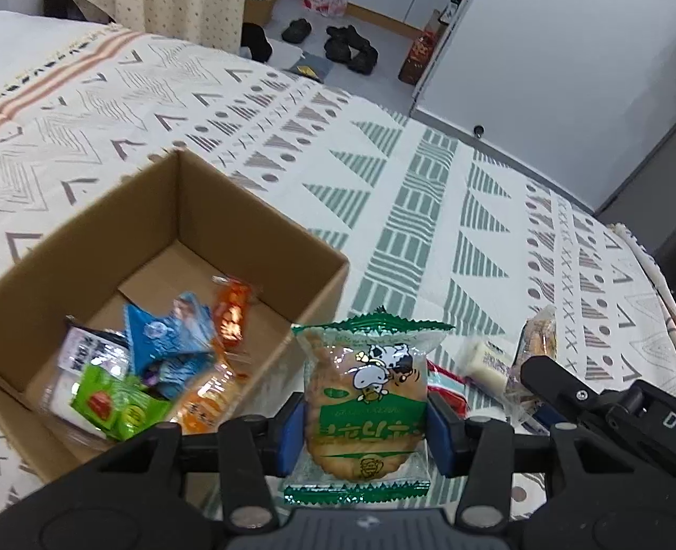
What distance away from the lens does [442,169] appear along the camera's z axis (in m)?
0.503

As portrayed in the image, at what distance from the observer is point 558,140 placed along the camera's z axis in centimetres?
129.6

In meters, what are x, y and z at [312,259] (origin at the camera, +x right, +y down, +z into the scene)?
(-0.016, -0.010, 0.241)

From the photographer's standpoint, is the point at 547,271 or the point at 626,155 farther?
the point at 626,155

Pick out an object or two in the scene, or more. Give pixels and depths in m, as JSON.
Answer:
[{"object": "green rice cracker packet", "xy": [366, 404], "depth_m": 0.122}, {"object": "patterned bedspread", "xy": [424, 208], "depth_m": 0.442}, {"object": "cardboard box", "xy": [170, 251], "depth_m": 0.300}]

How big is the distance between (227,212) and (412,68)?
5.540 feet

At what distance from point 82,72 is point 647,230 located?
5.298 ft

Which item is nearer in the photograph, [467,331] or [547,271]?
[467,331]

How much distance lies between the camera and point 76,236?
201 mm

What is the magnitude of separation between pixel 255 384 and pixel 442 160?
17.35 inches

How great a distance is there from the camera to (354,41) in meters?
1.677

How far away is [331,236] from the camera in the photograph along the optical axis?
1.226 ft

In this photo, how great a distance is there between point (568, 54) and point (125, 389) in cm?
151.0

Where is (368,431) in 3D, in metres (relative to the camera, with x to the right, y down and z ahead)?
(0.010, 0.051, 0.121)

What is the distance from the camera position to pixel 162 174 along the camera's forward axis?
0.246 meters

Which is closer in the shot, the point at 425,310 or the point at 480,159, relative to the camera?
the point at 425,310

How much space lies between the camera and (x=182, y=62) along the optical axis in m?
0.521

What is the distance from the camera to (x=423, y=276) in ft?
1.227
